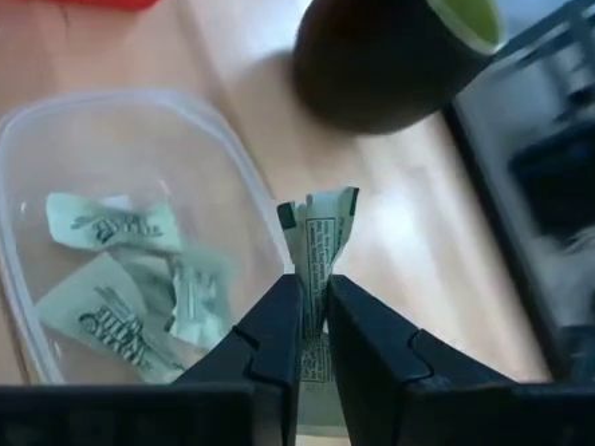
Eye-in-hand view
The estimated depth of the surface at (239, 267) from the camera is 0.220 m.
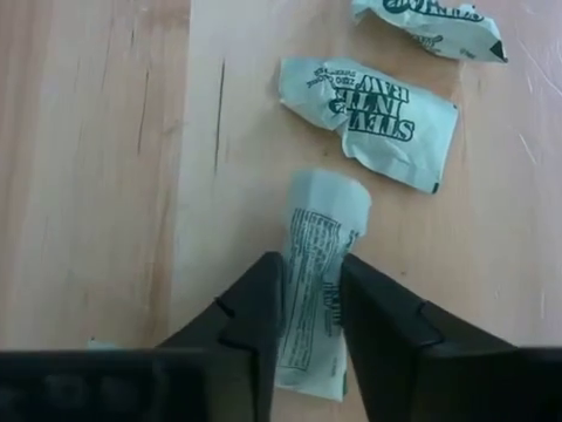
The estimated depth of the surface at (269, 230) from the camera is 0.112 m.
